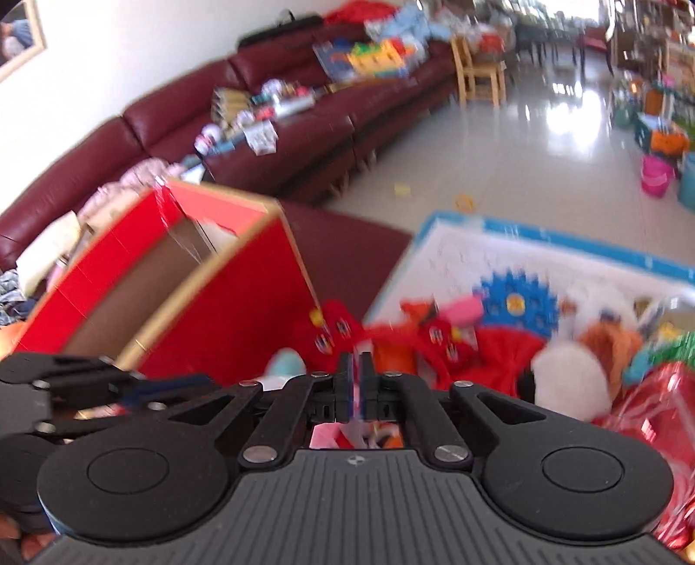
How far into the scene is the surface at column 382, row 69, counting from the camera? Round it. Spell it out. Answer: Sixty-seven inches.
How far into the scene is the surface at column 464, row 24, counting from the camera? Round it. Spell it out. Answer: Eighty-three inches.
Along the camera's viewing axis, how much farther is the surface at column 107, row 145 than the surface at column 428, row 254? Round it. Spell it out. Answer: Twenty-four inches.
